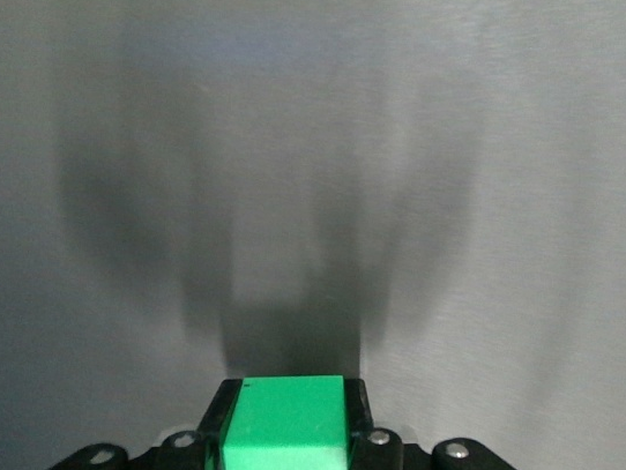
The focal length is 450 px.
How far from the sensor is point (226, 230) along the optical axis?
6.25 inches

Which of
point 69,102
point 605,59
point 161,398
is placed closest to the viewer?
point 605,59

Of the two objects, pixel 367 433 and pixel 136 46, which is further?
pixel 136 46

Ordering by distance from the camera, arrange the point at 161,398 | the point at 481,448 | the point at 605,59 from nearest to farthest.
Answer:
the point at 481,448, the point at 605,59, the point at 161,398

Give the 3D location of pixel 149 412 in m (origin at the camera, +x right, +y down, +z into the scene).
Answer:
(-0.066, 0.072, 0.178)

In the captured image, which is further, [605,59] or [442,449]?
[605,59]

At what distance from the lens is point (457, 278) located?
0.503 ft

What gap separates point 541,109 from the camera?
0.457ft

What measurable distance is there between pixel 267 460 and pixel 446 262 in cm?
8.5

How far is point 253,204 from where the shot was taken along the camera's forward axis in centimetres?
15.6

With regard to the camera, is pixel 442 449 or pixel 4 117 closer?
pixel 442 449

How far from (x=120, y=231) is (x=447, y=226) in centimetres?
11.6

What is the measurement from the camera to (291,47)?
0.471 feet

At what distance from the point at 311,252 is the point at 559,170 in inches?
3.36

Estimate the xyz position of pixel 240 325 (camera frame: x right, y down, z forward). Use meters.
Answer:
(-0.027, 0.034, 0.166)

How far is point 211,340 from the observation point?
0.552ft

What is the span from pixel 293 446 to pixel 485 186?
0.100 metres

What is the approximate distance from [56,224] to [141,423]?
85mm

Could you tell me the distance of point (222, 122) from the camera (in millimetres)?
151

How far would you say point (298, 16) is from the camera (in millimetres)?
141

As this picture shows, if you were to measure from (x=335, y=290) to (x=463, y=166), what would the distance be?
2.37 inches

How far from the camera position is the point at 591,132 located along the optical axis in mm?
139

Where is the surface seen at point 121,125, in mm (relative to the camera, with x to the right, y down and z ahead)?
(-65, -37, 155)
